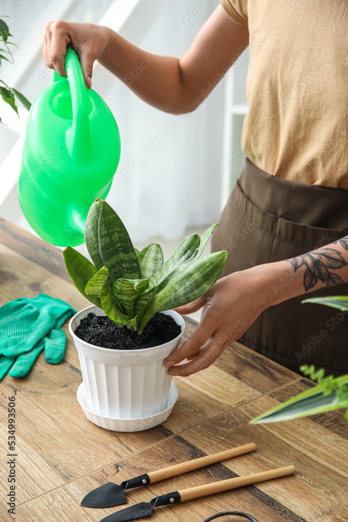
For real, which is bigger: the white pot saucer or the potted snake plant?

The potted snake plant.

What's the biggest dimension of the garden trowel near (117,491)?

Approximately 219 millimetres.

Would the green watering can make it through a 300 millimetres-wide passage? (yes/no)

Yes.

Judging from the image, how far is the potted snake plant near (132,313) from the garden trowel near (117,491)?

Approximately 216 millimetres.

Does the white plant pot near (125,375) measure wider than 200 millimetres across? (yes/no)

No.

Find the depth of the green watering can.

Approximately 974 millimetres.

